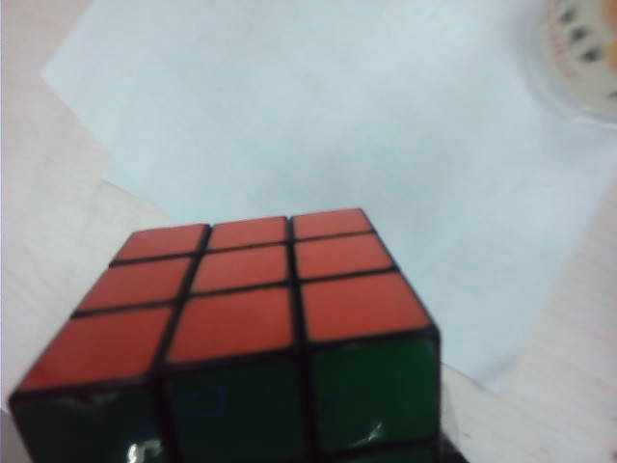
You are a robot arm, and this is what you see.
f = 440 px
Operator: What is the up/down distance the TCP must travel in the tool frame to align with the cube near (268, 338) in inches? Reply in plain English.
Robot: It's 1.3 inches up.
